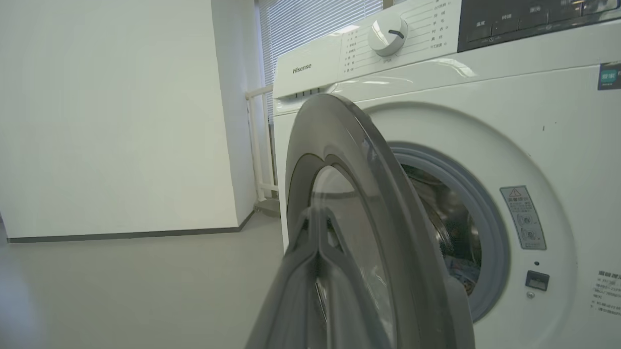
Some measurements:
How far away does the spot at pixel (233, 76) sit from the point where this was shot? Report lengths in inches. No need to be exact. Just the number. 68
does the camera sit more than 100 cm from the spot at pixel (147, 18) yes
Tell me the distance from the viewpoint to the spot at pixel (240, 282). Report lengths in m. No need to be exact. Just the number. 1.07
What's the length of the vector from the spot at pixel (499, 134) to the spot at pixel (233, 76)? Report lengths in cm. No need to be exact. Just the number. 177
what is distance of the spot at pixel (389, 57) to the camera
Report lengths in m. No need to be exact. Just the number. 0.33
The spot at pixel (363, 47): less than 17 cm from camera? no
